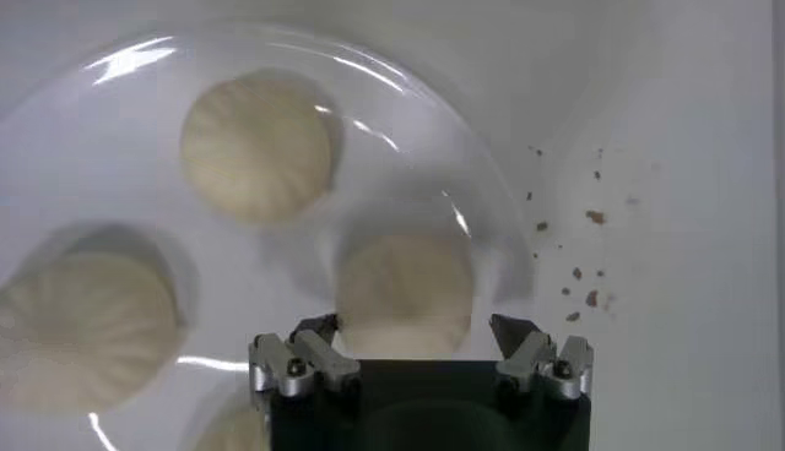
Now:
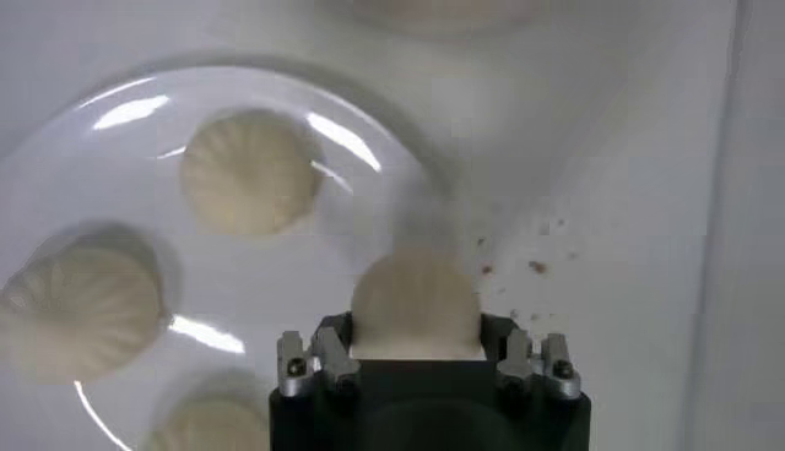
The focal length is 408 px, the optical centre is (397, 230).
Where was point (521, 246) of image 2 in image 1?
[574, 198]
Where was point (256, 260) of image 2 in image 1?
[280, 248]
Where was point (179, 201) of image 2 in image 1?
[183, 192]
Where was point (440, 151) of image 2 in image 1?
[469, 102]
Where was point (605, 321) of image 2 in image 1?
[679, 272]
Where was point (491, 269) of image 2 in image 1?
[546, 224]
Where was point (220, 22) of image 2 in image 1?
out of view
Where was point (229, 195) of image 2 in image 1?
[241, 171]
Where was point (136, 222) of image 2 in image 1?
[137, 221]
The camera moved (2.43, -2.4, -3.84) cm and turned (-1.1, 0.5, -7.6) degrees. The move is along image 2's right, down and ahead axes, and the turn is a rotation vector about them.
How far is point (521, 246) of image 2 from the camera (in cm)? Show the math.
Match in image 1: (574, 198)
Lens distortion: small
With the camera's turn undone = (574, 198) rotated by (1.1, -0.5, 7.6) degrees = (573, 214)
Parallax in x = 573 - 521 = 52 px
Pixels from centre = 573 - 397 = 176 px
Depth = (focal length * move right - pixels from centre * move ahead) / parallax = (408 * 2.43 - 176 * (-3.84)) / 52 = (991.44 - (-675.84)) / 52 = 1667.28 / 52 = 32.1 cm
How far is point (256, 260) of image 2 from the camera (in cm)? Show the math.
Match in image 1: (280, 248)
Lens distortion: small
With the camera's turn undone = (280, 248) rotated by (1.1, -0.5, 7.6) degrees = (275, 224)
Parallax in y = 224 - 260 = -36 px
Pixels from centre = 224 - 230 = -6 px
Depth = (focal length * move down - pixels from centre * move ahead) / parallax = (408 * (-2.4) - (-6) * (-3.84)) / (-36) = (-979.2 - 23.04) / (-36) = -1002.24 / (-36) = 27.8 cm
